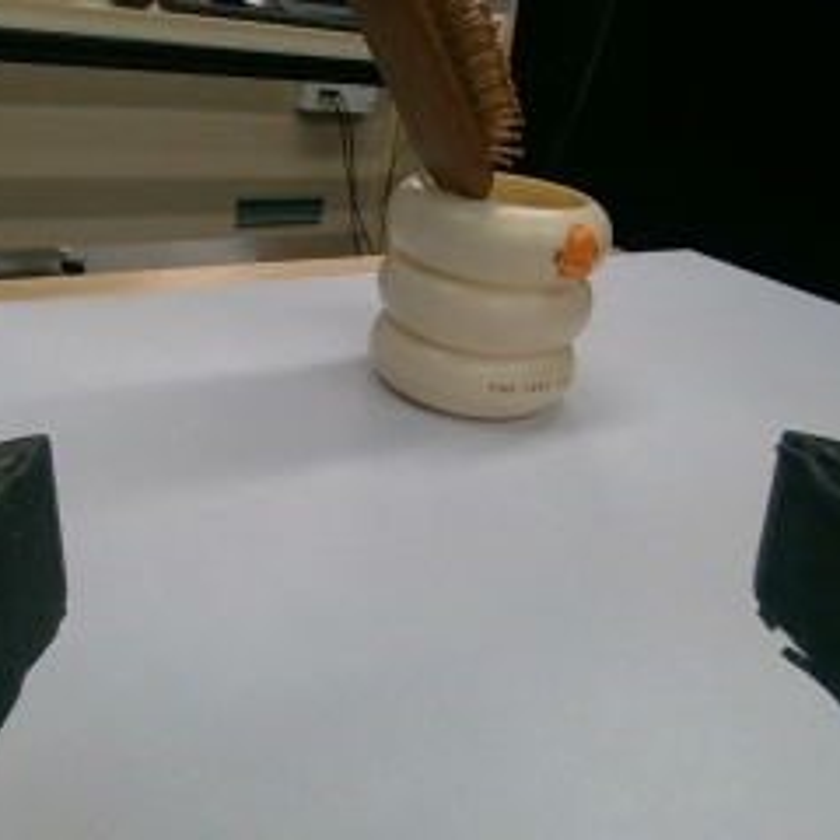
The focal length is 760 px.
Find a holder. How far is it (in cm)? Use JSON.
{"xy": [488, 299], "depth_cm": 32.4}
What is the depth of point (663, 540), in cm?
28.5
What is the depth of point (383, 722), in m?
0.194
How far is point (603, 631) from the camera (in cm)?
23.4
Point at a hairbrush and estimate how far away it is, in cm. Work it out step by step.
Pixel: (442, 85)
Edges: (400, 107), (505, 60)
Apparent size = √((505 − 400)² + (107 − 60)²) = 115 px
Real size ≈ 4.4 cm
Depth = focal length × real size / apparent size = 760 × 4.4 / 115 = 29.1 cm
